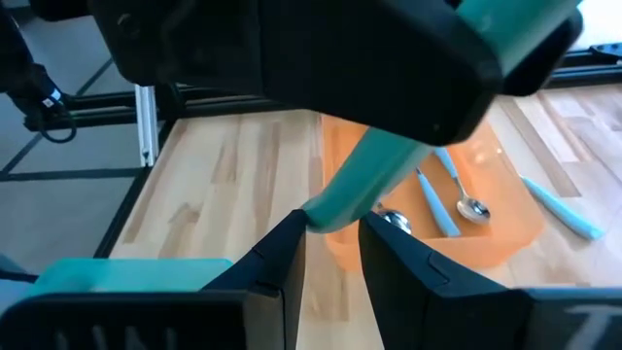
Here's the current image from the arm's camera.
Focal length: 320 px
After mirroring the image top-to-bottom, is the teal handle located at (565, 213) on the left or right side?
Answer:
Right
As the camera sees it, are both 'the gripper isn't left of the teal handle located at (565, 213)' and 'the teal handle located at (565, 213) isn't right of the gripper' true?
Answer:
No
